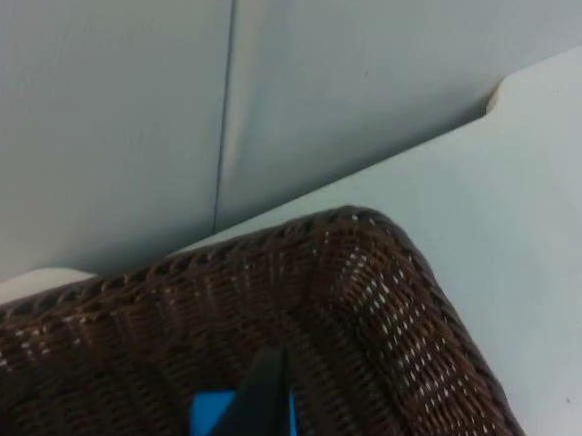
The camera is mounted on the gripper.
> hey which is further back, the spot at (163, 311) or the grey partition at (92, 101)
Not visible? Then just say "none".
the spot at (163, 311)
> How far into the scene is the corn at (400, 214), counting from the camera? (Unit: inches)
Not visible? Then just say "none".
none
